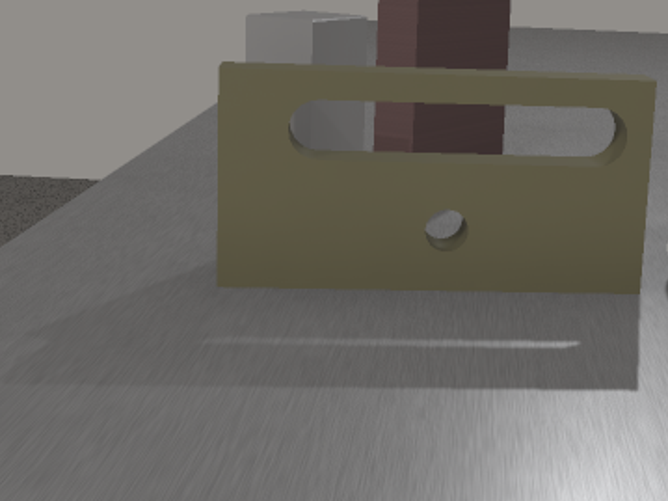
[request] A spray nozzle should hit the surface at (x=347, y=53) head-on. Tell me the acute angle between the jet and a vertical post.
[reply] ~90°
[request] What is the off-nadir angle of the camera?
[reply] ~75°
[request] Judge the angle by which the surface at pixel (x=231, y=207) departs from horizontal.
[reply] ~90°
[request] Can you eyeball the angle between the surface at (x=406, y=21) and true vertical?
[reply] ~0°
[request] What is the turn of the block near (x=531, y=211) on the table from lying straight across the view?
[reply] ~1°
